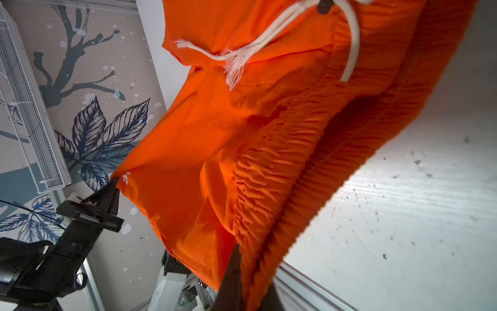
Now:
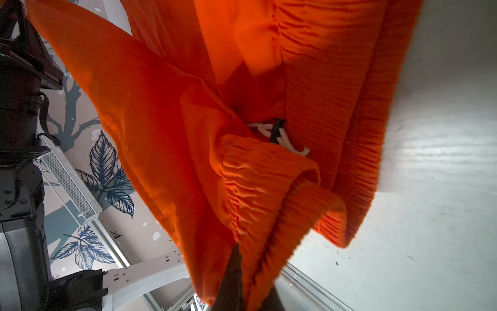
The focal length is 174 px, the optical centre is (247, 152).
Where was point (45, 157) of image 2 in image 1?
[22, 105]
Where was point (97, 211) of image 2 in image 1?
[65, 181]
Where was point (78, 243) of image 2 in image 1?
[28, 217]
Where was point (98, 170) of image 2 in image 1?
[79, 137]
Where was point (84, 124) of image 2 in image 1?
[78, 84]
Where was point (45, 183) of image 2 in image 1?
[13, 137]
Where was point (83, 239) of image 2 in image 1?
[37, 213]
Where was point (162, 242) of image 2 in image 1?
[131, 238]
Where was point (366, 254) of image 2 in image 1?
[448, 232]
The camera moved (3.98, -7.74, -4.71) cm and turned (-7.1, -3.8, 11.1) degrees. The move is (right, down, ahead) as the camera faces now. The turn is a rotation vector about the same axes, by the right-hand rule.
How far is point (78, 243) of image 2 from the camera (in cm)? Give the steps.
Match in image 1: (28, 217)
Lens distortion: small, but non-square pixels can throw off triangulation
Depth by eye ≈ 62.2 cm
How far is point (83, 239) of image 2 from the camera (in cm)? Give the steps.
Match in image 1: (37, 213)
Lens distortion: small, but non-square pixels can throw off triangulation
Depth by eye ≈ 63.0 cm
